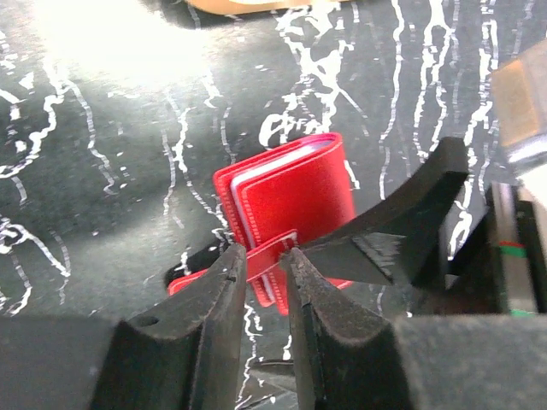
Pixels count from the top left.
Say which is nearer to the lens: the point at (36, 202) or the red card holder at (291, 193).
the point at (36, 202)
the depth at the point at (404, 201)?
about 16.9 centimetres
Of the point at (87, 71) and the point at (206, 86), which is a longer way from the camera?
the point at (206, 86)
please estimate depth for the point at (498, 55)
about 30.4 centimetres
